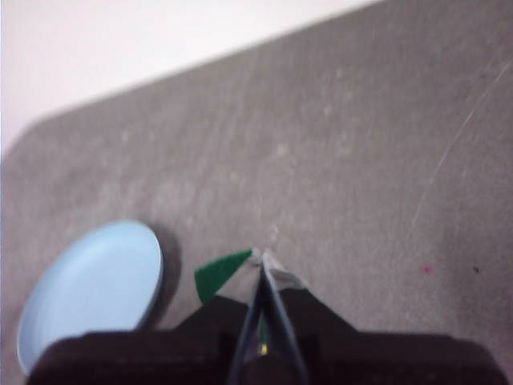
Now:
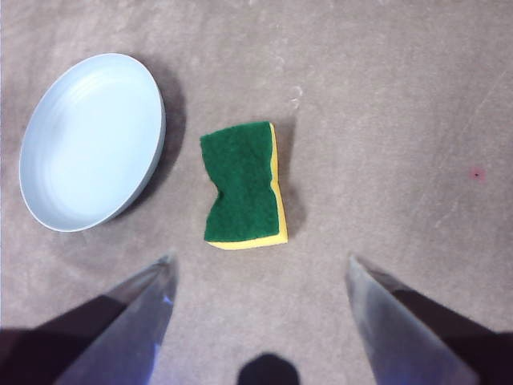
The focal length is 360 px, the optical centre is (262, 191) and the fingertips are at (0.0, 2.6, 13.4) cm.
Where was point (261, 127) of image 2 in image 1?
[246, 253]
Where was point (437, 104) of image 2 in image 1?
[382, 223]
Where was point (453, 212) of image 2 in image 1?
[417, 302]
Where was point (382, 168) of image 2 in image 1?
[351, 277]
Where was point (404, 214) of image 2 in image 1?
[377, 312]
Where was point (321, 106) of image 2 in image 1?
[293, 238]
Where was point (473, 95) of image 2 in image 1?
[407, 213]
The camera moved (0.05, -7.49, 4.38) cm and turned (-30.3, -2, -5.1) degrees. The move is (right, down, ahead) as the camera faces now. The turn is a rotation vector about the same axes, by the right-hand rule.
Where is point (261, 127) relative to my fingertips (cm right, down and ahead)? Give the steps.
In image 1: (246, 253)
Lens distortion: small
Corrected for the turn = (246, 253) rotated by (30.3, 2, 5.1) degrees = (262, 55)
Parallax in y = 55 - 127 = -72 px
Pixels from centre = 55 - 191 = -136 px
Depth = (focal length * move down - pixels from centre * move ahead) / parallax = (360 * (-7.49) - (-136) * 4.38) / (-72) = (-2696.4 - (-595.68)) / (-72) = -2100.72 / (-72) = 29.2 cm
Right of the camera = (x - centre x) * depth / focal length = (261 - 262) * 29.2 / 360 = -0.1 cm
Down from the camera = (y - centre y) * depth / focal length = (127 - 191) * 29.2 / 360 = -5.2 cm
Offset = (right, down, depth) - fingertips = (-0.1, -5.2, 29.2) - (0.0, 2.6, 13.4) = (-0.1, -7.8, 15.8) cm
If I closed now, would that point be between the fingertips? no
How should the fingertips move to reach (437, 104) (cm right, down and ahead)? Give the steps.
In image 1: (382, 223)
Lens distortion: small
Corrected for the turn = (382, 223) rotated by (30.3, 2, 5.1) degrees = (414, 34)
Parallax in y = 34 - 104 = -70 px
Pixels from centre = 34 - 191 = -157 px
Depth = (focal length * move down - pixels from centre * move ahead) / parallax = (360 * (-7.49) - (-157) * 4.38) / (-70) = (-2696.4 - (-687.66)) / (-70) = -2008.74 / (-70) = 28.7 cm
Right of the camera: about 13.8 cm
Down from the camera: about -6.9 cm
Offset = (right, down, depth) - fingertips = (13.8, -6.9, 28.7) - (0.0, 2.6, 13.4) = (13.8, -9.5, 15.3) cm
If I closed now, would that point be between the fingertips? no
